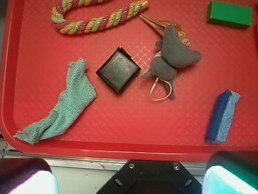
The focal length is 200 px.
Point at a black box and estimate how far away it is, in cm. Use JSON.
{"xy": [118, 71], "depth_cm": 26.2}
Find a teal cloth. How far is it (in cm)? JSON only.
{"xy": [61, 104], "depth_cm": 27.0}
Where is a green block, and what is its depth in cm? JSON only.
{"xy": [231, 14], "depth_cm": 28.0}
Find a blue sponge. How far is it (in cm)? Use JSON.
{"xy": [223, 116], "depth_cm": 25.2}
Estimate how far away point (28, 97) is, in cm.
28.6
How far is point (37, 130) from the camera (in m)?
0.263
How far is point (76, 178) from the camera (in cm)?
27.8
